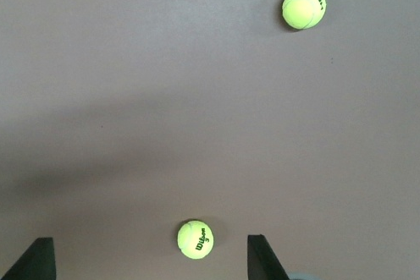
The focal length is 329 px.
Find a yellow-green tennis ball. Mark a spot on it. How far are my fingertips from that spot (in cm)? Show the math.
Where the fingertips would meet: pixel (151, 240), depth ≈ 16.4 cm
Yellow-green tennis ball: pixel (196, 240), depth ≈ 59.4 cm
Ahead = object depth - fingertip depth = 59.4 - 16.4 = 43.0 cm
Right of the fingertips ≈ 5.2 cm
Down from the fingertips ≈ 15.7 cm
Total distance = √(ahead² + right² + down²) = √(43.0² + 5.2² + 15.7²) = 46.1 cm
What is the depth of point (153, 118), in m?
0.599
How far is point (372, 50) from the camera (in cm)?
58.1
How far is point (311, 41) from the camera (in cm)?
57.5
